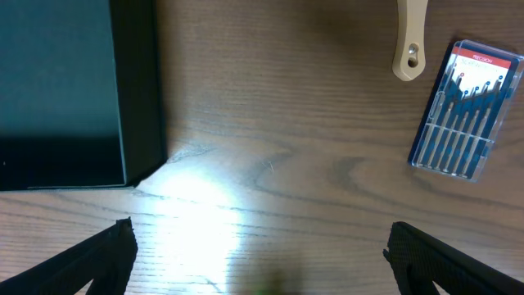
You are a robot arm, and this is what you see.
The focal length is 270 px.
fingertips to the beige tool handle, forward component along the approach axis only? No need to be exact.
Answer:
20 cm
The beige tool handle sideways from the fingers: how far? No need to be exact.
Answer:
right by 14 cm
Looking at the wrist camera feed, what's the up/down separation between the beige tool handle and the gripper's pointing line? No need to be exact.
Answer:
up by 6 cm
